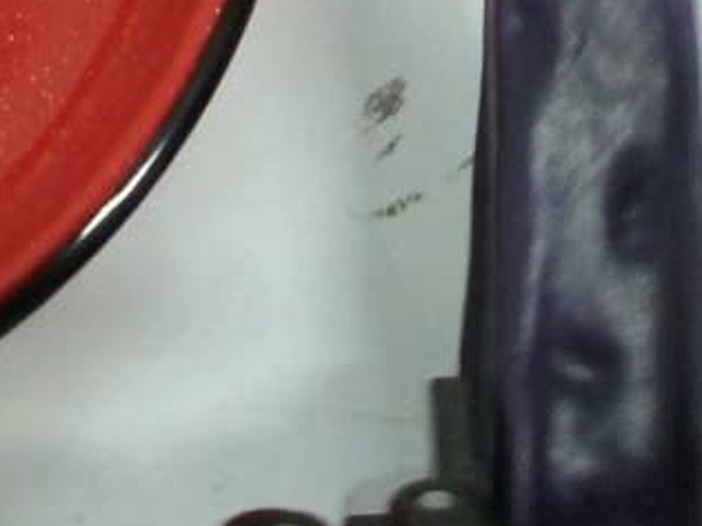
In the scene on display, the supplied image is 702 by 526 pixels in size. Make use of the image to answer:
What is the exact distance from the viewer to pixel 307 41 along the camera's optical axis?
24.6 centimetres

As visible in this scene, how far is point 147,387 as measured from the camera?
0.232 m

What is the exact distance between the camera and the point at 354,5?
0.248 metres

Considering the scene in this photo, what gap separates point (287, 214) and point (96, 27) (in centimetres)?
4.6

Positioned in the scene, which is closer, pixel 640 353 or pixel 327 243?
pixel 640 353

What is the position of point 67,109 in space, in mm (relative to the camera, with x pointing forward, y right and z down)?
(229, -48, -26)

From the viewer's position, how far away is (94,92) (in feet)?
0.759

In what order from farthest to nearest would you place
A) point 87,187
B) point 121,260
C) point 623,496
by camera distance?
point 121,260, point 87,187, point 623,496

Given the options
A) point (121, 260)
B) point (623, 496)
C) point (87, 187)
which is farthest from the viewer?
point (121, 260)

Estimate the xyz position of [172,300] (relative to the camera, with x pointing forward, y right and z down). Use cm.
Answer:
(23.5, -3.1, 0.7)

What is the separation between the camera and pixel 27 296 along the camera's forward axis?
205 mm

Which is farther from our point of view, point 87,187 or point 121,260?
point 121,260

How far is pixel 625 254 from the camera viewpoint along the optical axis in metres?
0.179

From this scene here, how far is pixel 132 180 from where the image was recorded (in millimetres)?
209

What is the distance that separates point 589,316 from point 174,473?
86 millimetres

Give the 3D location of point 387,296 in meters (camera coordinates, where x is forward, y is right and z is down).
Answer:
(0.238, 0.007, 0.006)

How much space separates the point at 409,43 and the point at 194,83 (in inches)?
2.01

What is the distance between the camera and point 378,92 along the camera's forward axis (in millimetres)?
245

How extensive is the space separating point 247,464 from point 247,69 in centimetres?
7.1

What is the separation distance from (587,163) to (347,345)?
7.0 centimetres

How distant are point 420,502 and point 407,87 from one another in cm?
11.5

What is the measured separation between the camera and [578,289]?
0.586ft

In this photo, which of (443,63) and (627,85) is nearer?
(627,85)
